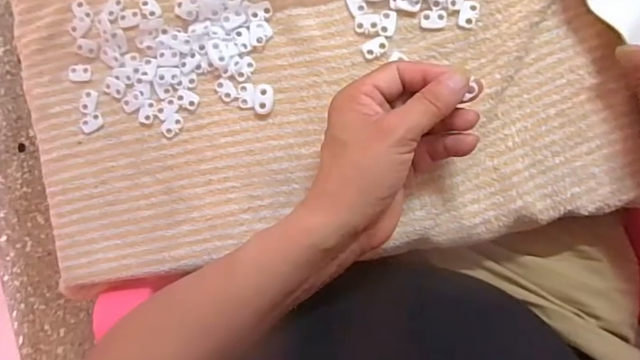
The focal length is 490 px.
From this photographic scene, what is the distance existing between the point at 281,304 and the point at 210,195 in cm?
10.9

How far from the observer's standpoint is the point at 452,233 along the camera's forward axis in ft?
1.221

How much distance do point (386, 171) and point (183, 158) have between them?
0.564 feet

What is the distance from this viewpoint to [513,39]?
35.8 centimetres

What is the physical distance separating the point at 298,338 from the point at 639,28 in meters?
0.319

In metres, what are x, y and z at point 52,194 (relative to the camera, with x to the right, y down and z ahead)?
(-0.213, 0.012, 0.374)

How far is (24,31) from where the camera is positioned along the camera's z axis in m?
0.377

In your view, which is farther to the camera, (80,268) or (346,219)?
(80,268)

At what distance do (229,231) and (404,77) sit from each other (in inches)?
6.83

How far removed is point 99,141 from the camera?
37.8cm

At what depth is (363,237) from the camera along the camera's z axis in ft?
0.994

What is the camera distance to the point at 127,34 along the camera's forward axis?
374mm

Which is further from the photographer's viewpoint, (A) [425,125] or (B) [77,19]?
(B) [77,19]

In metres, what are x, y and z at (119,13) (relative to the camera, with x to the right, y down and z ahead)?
(-0.156, -0.129, 0.374)

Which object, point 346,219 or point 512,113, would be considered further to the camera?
point 512,113

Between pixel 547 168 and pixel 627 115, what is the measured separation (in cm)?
6.4

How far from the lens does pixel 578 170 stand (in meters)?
0.366

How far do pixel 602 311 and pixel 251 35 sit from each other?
0.356m

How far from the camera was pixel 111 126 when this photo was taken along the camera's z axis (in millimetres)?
378

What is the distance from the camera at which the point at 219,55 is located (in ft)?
1.195

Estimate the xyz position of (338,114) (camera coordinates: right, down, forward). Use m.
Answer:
(0.011, -0.041, 0.312)
